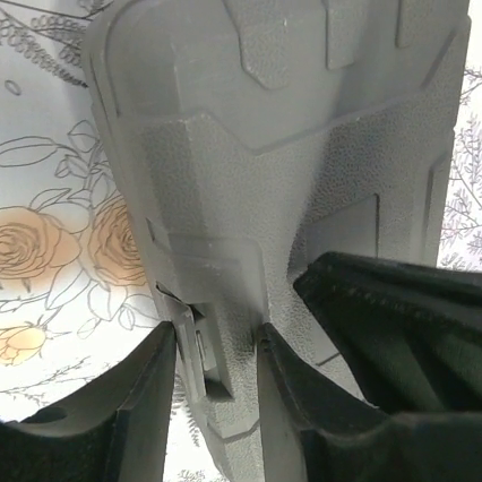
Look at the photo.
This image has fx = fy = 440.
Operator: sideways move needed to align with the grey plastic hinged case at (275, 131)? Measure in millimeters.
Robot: 17 millimeters right
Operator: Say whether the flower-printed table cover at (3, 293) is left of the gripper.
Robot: yes
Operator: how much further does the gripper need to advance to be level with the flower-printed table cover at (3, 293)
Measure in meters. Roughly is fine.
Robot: about 0.01 meters
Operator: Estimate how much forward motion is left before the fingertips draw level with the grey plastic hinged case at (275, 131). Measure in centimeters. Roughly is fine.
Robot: about 2 centimeters
